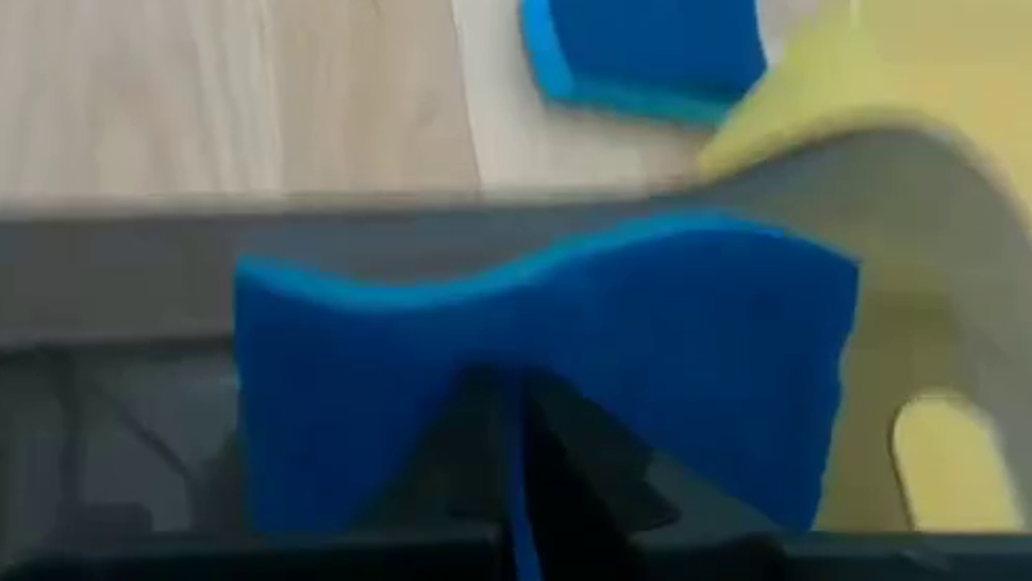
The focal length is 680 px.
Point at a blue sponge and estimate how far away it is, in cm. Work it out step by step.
Pixel: (642, 30)
Opposite edges: (523, 0), (754, 10)
Size in the image = √((754 − 523)² + (10 − 0)²) = 231 px
Real size ≈ 6.4 cm
Distance = focal length × real size / size in the image = 680 × 6.4 / 231 = 18.8 cm
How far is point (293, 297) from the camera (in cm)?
10.4
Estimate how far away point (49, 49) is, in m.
0.155
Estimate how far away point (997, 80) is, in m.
0.182
